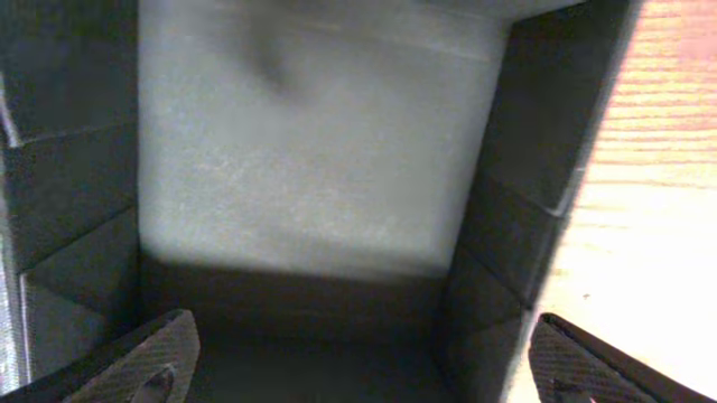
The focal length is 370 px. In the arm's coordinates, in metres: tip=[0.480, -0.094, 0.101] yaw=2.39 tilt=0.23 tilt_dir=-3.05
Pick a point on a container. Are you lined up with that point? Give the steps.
Container: at (315, 168)
Where the gripper would land: (329, 208)
Gap right in the image ≈ -0.006 m
Gap up in the image ≈ 0.023 m
Image right, in the arm's axes = (cos(yaw), sin(yaw)) = (cos(2.39), sin(2.39)) = (-0.731, 0.683)
Image up, in the arm's axes = (-sin(yaw), cos(yaw)) = (-0.683, -0.731)
Move = gap right * image right + gap up * image up = -0.006 * (-0.731, 0.683) + 0.023 * (-0.683, -0.731) = (-0.011, -0.021) m
Goal = tip + move = (0.480, -0.094) + (-0.011, -0.021) = (0.469, -0.115) m
Length of the move = sqrt((-0.011)^2 + (-0.021)^2) = 0.024 m
Lined up (within 0.02 m)? 0.024 >= 0.02, so no
